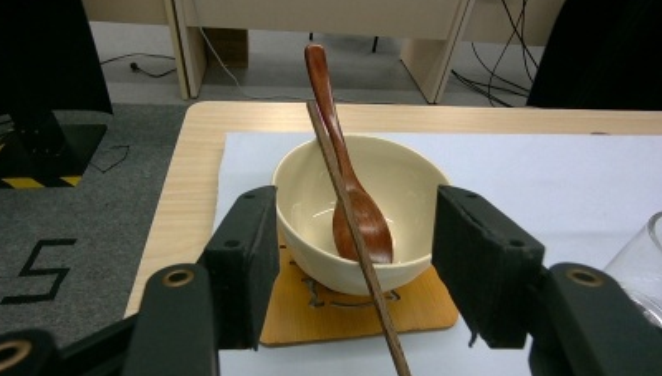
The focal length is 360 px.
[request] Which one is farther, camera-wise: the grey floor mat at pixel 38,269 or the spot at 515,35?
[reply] the spot at 515,35
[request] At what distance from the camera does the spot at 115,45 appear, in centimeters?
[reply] 199 centimetres
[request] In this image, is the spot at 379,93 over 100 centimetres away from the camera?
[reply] yes
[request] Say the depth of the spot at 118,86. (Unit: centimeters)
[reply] 167 centimetres
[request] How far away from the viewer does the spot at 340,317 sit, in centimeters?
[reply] 24 centimetres
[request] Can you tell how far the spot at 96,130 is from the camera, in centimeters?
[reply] 138 centimetres
